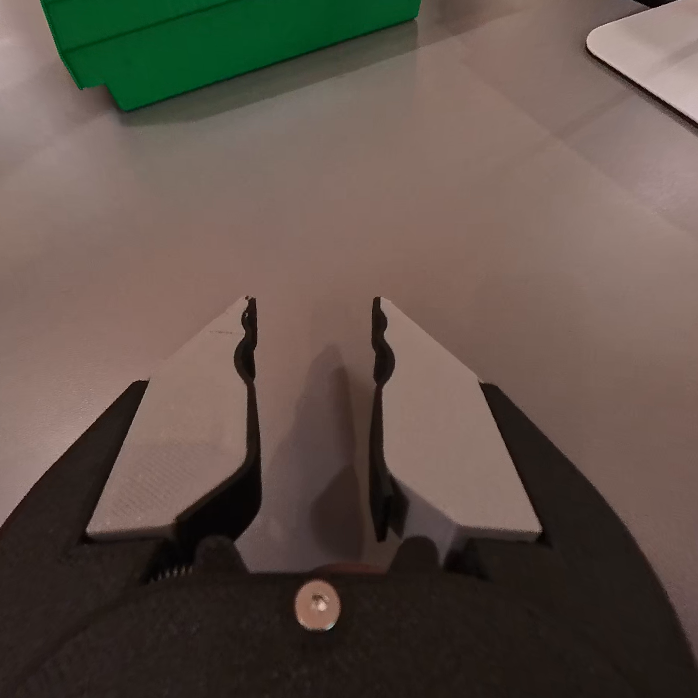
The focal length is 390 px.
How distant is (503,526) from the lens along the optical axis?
0.218 ft

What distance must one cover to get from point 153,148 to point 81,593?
30.7 cm

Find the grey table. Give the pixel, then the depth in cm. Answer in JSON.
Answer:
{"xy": [203, 225], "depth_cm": 23.6}

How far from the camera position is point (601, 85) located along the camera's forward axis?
0.285 metres

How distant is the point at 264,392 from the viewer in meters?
0.186

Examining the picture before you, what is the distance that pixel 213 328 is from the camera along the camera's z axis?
110 millimetres

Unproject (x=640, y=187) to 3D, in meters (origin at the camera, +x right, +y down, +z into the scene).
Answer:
(0.167, -0.094, 0.240)

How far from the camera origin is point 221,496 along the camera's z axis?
2.61 inches

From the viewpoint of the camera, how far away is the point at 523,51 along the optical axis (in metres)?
0.308

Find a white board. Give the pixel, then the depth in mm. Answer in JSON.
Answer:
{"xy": [680, 74], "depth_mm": 281}

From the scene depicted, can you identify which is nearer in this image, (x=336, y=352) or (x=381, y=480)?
(x=381, y=480)

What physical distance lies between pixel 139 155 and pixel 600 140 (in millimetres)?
313

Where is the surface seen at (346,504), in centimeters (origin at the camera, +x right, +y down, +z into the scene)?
(-0.2, 6.4, 16.4)

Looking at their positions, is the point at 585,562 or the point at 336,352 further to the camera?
the point at 336,352

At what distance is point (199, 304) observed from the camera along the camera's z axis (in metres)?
0.210

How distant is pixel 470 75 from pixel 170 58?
224 millimetres

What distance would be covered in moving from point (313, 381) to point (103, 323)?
12.4cm

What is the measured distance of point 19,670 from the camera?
0.146ft
